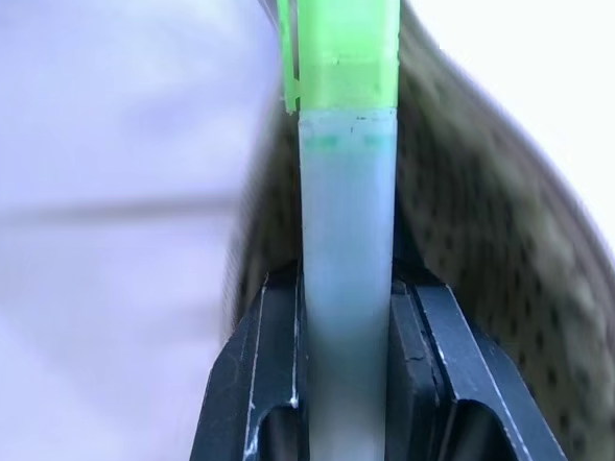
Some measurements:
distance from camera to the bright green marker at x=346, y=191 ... 68 millimeters.
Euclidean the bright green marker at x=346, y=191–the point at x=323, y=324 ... 23 millimeters.
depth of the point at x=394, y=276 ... 81 millimeters.
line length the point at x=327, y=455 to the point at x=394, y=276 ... 36 millimeters.
